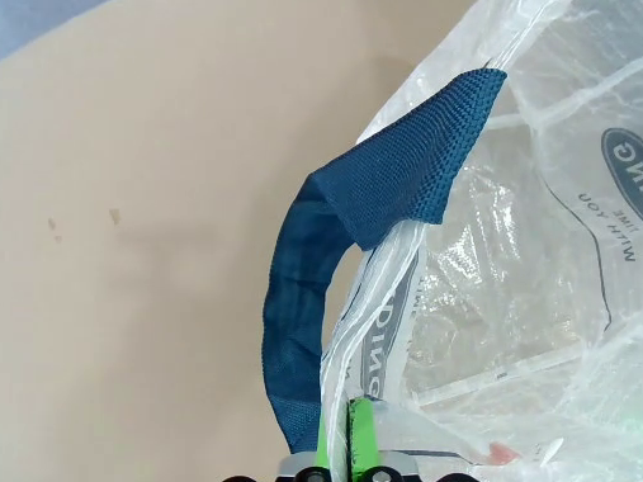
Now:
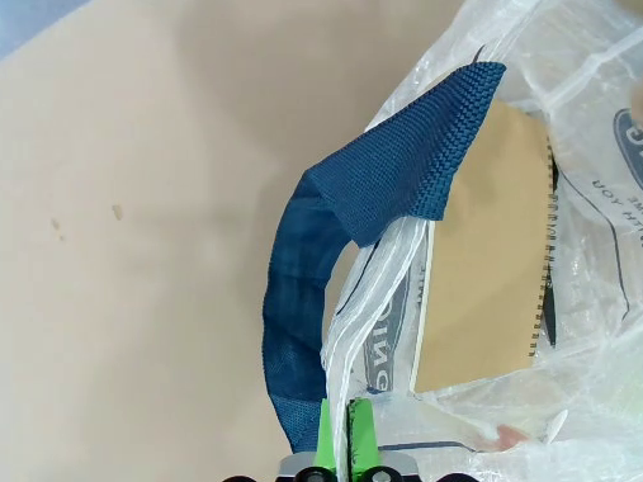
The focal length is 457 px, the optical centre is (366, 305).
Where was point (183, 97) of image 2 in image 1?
[182, 111]
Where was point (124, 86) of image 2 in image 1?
[125, 96]
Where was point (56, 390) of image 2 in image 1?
[39, 396]
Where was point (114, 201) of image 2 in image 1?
[108, 210]
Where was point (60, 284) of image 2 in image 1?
[49, 290]
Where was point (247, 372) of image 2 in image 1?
[233, 387]
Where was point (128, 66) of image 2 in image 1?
[130, 77]
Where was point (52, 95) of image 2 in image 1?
[52, 100]
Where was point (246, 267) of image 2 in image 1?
[236, 282]
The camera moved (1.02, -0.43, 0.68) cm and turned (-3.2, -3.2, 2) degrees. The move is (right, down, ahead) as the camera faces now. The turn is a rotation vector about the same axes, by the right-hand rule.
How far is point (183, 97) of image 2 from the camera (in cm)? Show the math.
In image 1: (182, 111)
Lens distortion: too large to triangulate
Depth ≈ 32.5 cm
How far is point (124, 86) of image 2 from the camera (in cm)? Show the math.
In image 1: (125, 96)
Lens distortion: too large to triangulate
Depth ≈ 31.3 cm
